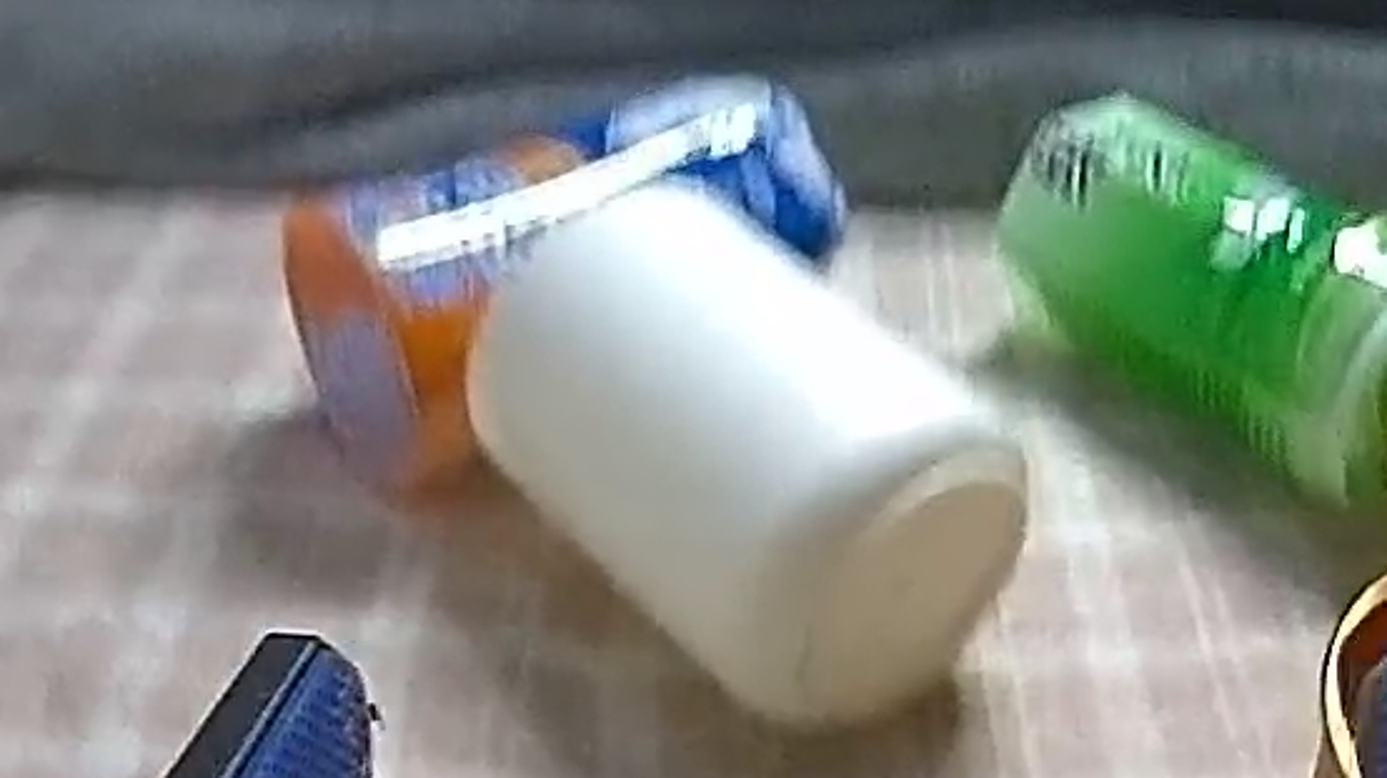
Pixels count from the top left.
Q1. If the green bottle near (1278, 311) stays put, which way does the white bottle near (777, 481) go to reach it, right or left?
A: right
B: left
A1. A

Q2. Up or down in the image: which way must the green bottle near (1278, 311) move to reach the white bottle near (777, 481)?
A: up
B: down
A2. B

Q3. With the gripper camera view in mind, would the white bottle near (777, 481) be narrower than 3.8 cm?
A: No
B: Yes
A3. A

